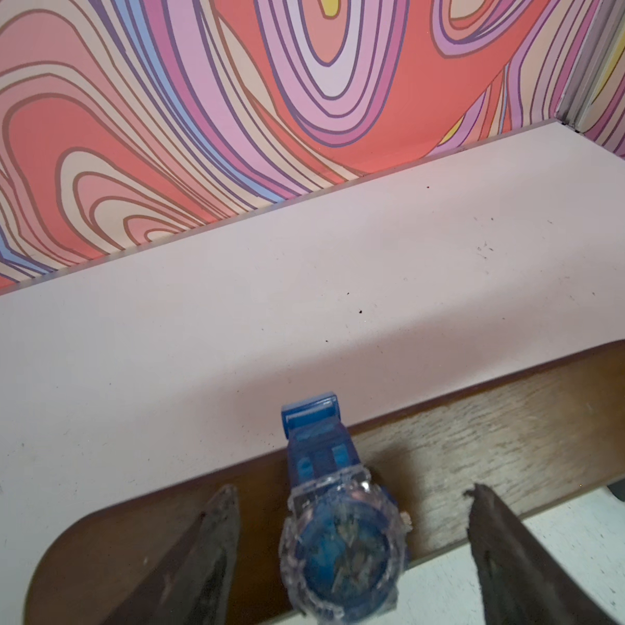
Query: How far does the blue watch at (344,554) sit from the gripper fingertips?
Result: Around 0.6 in, I'd say.
